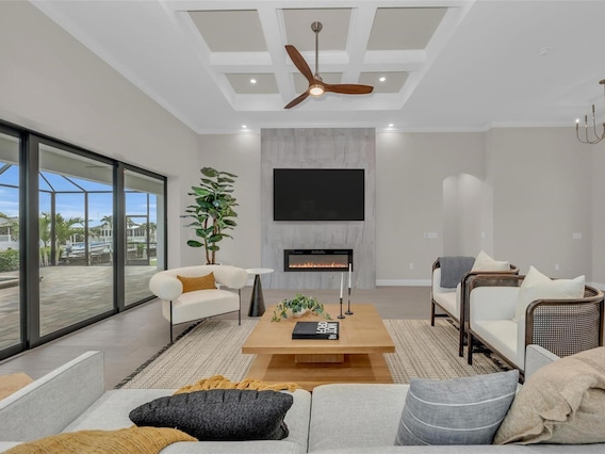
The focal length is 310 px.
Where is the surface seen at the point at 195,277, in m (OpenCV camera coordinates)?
(-1.27, 0.61, 3.84)

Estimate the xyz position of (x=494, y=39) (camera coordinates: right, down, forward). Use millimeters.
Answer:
(2046, -1984, 3247)

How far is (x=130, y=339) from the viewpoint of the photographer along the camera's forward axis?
11.1ft

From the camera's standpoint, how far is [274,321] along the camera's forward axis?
108 inches

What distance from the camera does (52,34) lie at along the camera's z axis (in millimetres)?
2991

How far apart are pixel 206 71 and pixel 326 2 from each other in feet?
6.20

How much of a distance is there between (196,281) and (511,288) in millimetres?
3259

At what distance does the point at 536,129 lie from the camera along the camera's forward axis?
5.70 meters

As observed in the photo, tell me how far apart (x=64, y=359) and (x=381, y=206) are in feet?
17.0

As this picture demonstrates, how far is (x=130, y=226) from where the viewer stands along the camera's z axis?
468cm

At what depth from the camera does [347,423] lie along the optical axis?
4.03ft

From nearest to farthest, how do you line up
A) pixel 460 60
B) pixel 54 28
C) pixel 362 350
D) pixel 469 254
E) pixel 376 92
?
pixel 362 350 → pixel 54 28 → pixel 460 60 → pixel 376 92 → pixel 469 254

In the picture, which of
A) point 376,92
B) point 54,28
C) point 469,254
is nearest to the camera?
point 54,28

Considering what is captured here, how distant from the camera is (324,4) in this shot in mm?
2945

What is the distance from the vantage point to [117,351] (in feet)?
10.0

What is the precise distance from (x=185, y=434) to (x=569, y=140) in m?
7.49

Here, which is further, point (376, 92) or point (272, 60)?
point (376, 92)

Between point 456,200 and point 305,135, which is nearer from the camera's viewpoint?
point 305,135

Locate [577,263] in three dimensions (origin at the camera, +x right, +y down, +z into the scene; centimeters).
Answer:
(518, 69, 567)

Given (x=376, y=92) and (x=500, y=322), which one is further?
(x=376, y=92)

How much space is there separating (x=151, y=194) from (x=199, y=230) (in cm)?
125

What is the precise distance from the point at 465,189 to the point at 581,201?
230cm

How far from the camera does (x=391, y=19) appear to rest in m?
3.35
